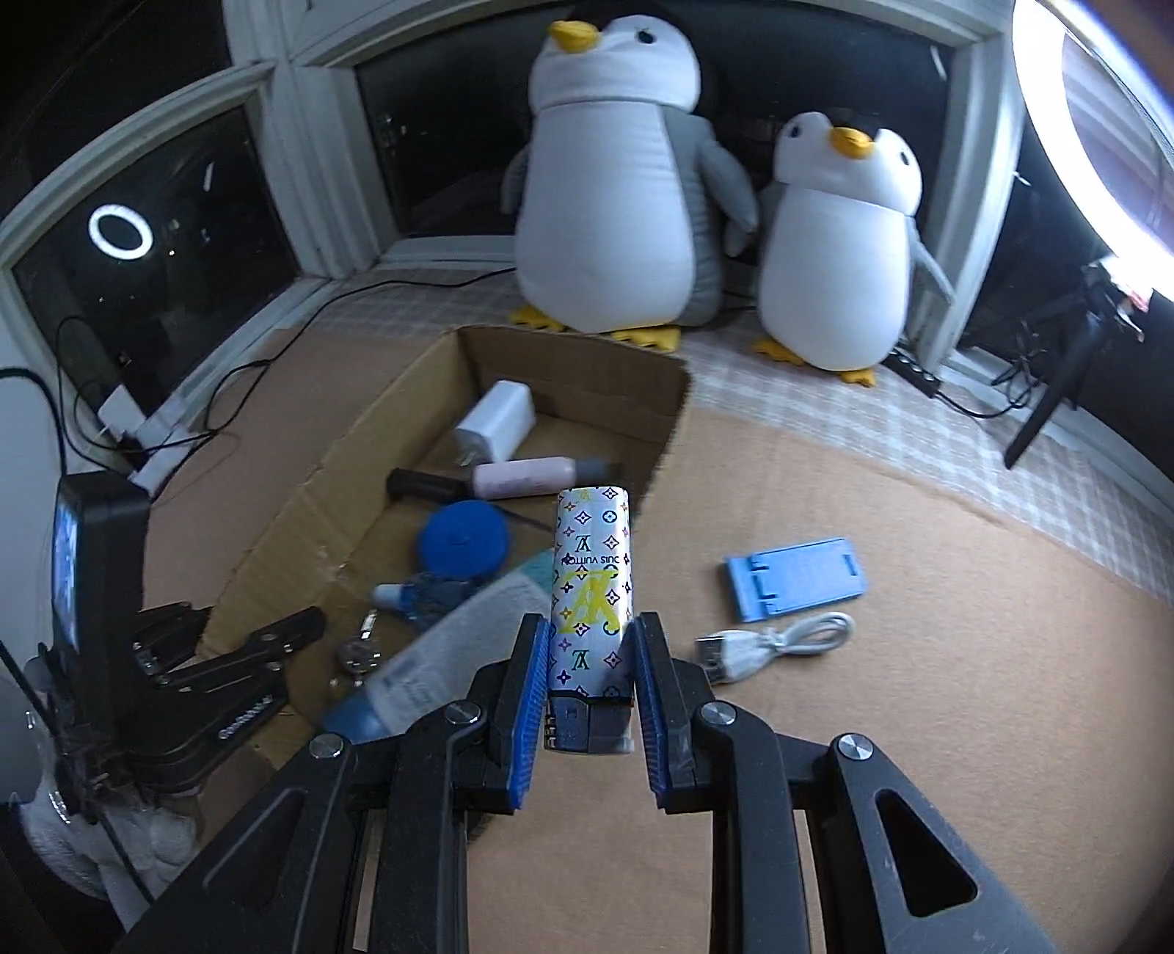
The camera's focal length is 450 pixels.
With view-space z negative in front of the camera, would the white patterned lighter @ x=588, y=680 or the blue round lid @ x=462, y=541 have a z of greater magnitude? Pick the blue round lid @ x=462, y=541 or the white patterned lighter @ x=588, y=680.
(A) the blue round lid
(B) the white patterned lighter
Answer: (A)
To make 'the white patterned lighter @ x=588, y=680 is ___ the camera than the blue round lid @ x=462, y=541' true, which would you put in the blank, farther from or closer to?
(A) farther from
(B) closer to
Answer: (B)
